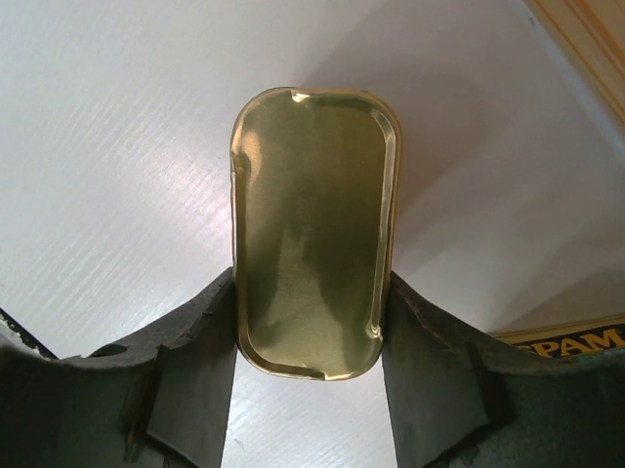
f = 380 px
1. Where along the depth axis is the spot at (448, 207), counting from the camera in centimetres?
15.7 centimeters
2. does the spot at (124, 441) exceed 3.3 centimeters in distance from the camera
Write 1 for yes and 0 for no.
1
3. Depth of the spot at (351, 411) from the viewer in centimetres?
19.3 centimeters
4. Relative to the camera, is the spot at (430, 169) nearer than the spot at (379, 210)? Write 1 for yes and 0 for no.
0
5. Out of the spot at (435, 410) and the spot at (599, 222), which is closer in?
The spot at (435, 410)
